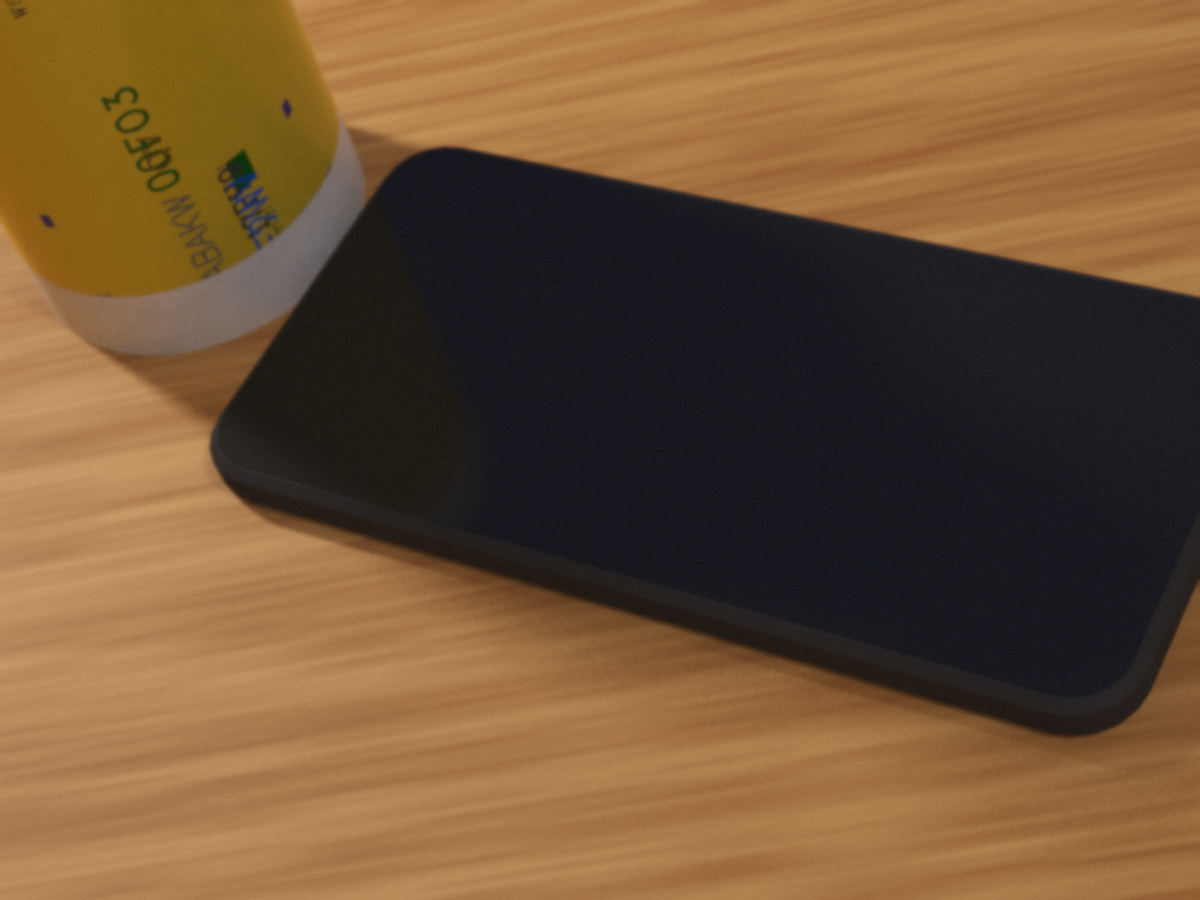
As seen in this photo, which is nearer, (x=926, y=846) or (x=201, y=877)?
(x=926, y=846)

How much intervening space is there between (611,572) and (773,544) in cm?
2.4

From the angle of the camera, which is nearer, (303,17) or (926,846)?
(926,846)

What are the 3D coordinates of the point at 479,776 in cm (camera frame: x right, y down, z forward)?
(-1.7, 4.7, 36.9)

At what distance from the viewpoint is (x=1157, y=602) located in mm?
351

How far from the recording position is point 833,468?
0.378m

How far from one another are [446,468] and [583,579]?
0.032 metres

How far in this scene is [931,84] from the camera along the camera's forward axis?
0.435 meters

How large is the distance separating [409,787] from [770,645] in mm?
56

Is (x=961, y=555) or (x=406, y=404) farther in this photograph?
(x=406, y=404)

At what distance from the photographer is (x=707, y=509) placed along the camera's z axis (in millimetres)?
379

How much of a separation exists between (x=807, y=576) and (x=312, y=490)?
82mm

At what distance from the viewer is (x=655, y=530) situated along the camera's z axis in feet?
1.243

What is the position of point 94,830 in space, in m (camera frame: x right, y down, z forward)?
(-0.074, 0.056, 0.379)

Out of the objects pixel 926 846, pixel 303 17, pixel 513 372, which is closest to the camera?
pixel 926 846

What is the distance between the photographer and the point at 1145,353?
37.8cm

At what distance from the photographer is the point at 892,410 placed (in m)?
0.382

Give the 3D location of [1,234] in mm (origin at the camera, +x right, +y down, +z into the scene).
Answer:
(-108, -39, 468)

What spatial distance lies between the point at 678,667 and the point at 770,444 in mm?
37

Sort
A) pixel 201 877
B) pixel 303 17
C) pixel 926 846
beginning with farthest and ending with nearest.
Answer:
pixel 303 17 → pixel 201 877 → pixel 926 846

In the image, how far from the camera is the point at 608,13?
466 mm

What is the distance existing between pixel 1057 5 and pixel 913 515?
0.378 feet

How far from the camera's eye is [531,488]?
389mm
